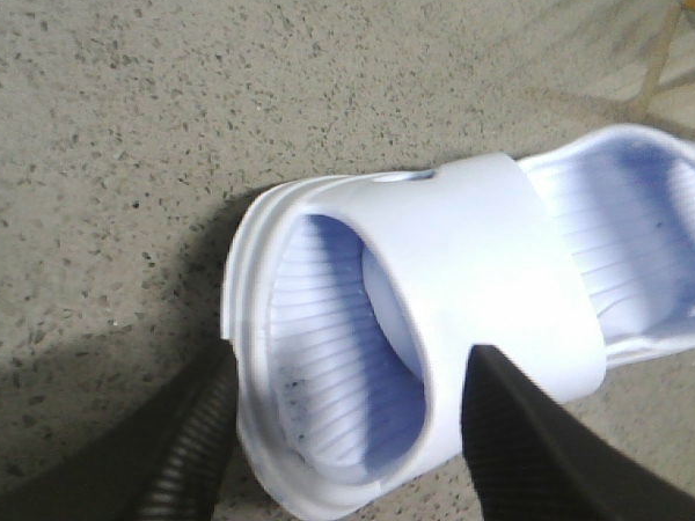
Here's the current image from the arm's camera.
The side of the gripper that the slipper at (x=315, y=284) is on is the left.
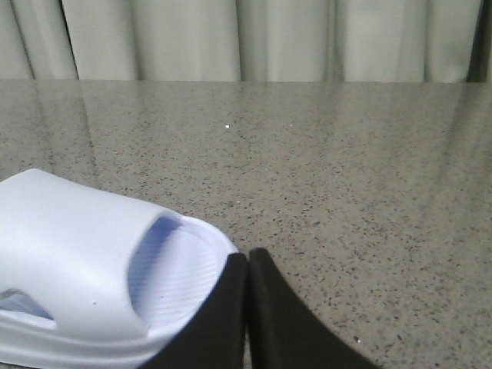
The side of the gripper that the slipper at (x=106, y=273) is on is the left.
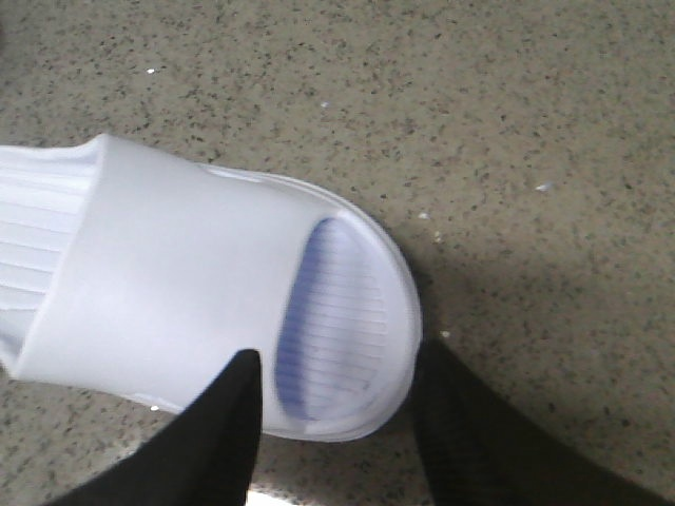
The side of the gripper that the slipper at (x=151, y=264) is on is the left.
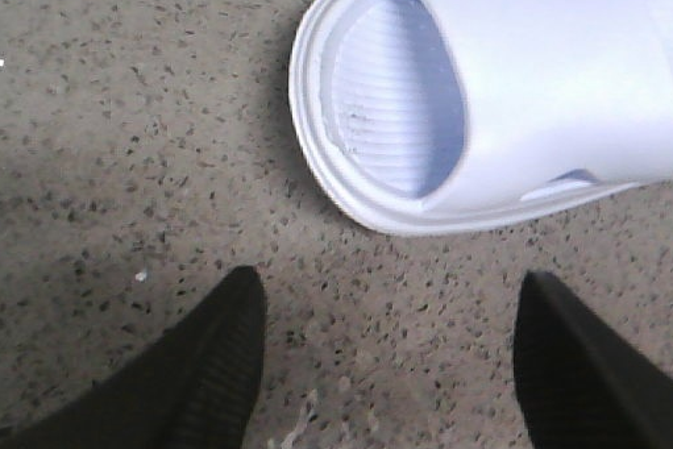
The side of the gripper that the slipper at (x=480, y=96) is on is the right.
